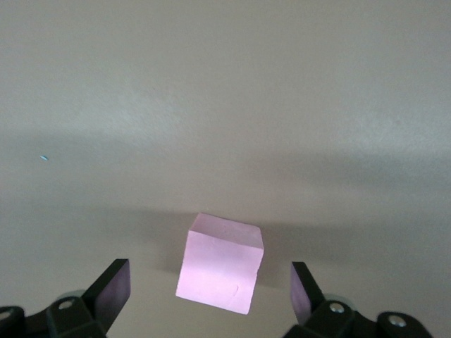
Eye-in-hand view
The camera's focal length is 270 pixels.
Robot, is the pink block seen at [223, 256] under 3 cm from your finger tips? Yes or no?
no
